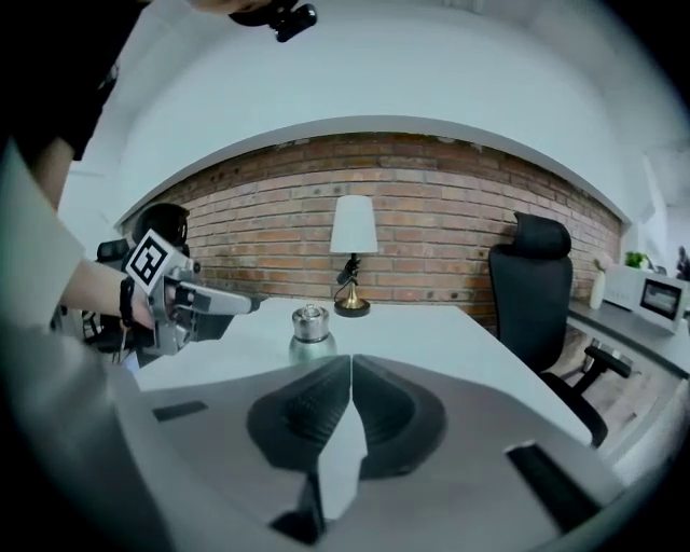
Query: Which of these two is further from the camera: the spot at (302, 153), the spot at (460, 370)? Answer in JSON.
Result: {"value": "spot at (302, 153)"}
Query: Tell me the distance from the viewpoint to the spot at (314, 232). Use centimeters. Answer in JSON.
Result: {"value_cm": 65.2}
Query: Which is the more distant of the spot at (265, 275) and the spot at (442, 197)? Answer in JSON.
Result: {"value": "spot at (265, 275)"}
